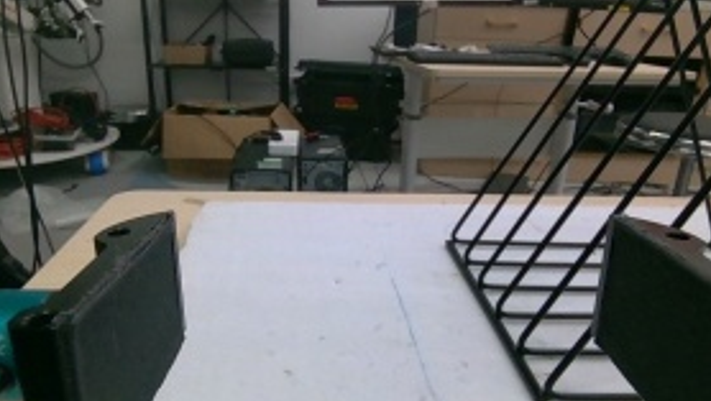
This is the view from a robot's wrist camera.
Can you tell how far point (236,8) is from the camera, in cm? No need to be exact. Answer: Approximately 318 centimeters.
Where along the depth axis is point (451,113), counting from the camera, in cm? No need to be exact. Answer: Approximately 201 centimeters.
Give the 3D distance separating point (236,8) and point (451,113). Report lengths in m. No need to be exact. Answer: Approximately 1.74 meters.
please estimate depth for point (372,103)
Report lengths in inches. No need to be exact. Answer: Approximately 111 inches.
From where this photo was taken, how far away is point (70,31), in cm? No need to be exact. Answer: Approximately 257 centimeters.
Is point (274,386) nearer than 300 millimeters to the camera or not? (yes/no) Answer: Yes.
